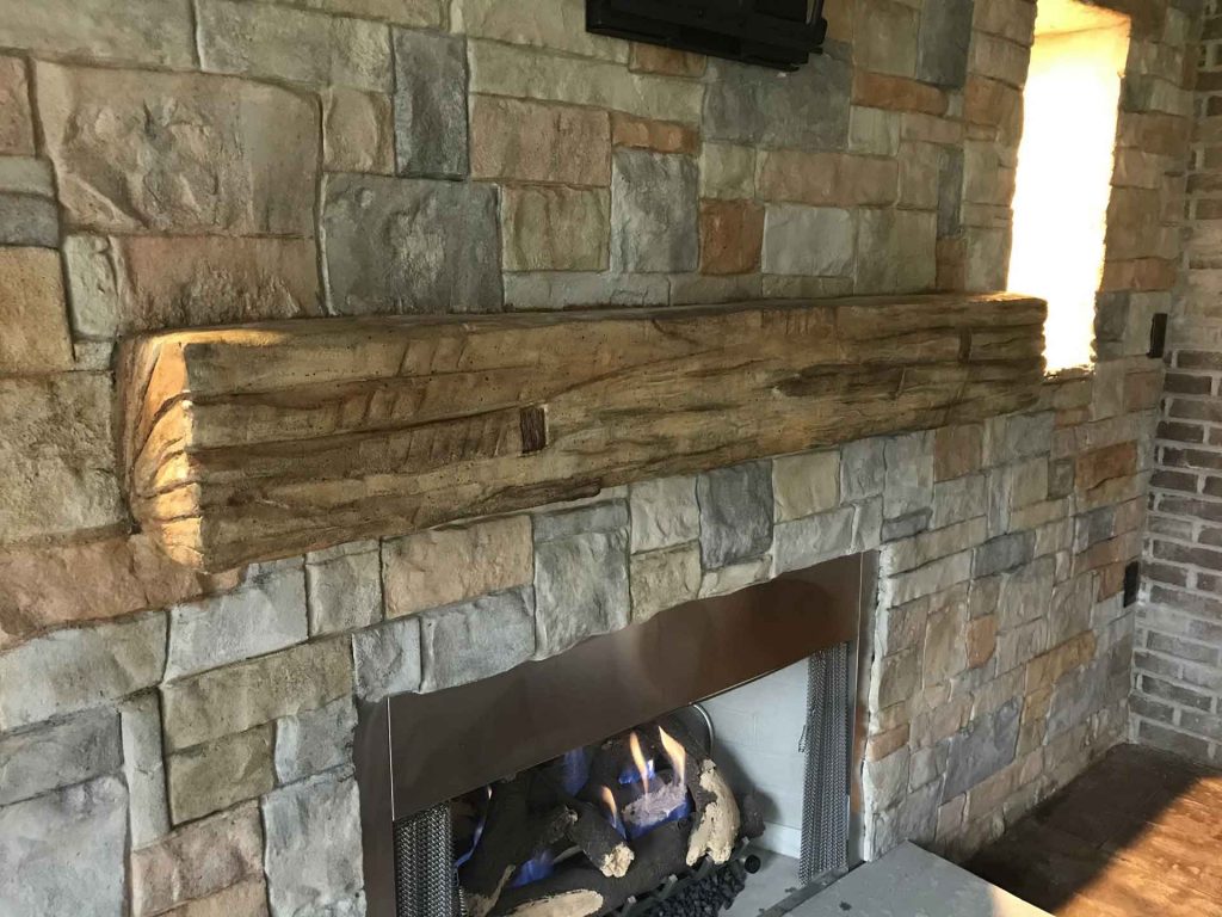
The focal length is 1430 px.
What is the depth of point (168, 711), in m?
1.936
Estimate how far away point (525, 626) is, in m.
2.291
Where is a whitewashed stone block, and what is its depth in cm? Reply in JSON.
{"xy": [239, 622], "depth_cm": 198.6}
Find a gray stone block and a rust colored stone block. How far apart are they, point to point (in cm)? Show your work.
Gray stone block: pixel (411, 246), depth ≈ 210.1 cm
Rust colored stone block: pixel (539, 142), depth ≈ 221.9 cm
Offset across the image ≈ 25.6 cm
Depth offset = 221.9 - 210.1 = 11.8 cm
Distance = √(offset across the image² + depth offset²) = √(25.6² + 11.8²) = 28.2 cm
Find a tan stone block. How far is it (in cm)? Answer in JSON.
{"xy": [174, 162], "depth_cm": 187.1}
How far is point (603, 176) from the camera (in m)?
2.316
